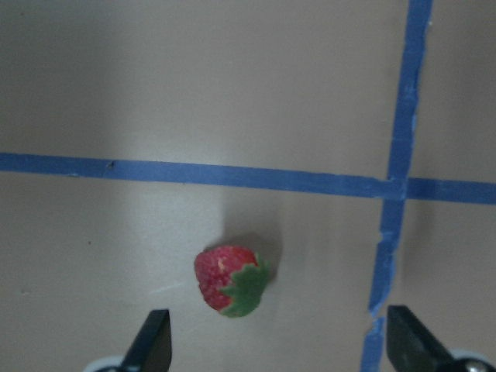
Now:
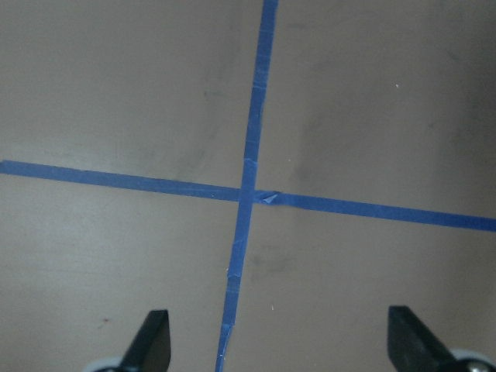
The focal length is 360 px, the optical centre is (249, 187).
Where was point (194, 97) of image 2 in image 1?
out of view
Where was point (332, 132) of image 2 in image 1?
out of view
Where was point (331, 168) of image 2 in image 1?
out of view
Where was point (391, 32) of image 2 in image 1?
out of view
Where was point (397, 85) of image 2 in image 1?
out of view
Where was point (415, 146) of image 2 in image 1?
out of view
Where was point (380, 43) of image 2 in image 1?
out of view
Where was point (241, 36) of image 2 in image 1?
out of view
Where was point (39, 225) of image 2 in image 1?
out of view
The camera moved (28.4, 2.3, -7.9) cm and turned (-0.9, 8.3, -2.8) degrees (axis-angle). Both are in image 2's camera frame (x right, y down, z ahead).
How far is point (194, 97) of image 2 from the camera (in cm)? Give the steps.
Same point in image 1: out of view, so can't triangulate
Depth ≈ 24.6 cm
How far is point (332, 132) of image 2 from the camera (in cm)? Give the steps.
Same point in image 1: out of view, so can't triangulate
Depth ≈ 25.2 cm
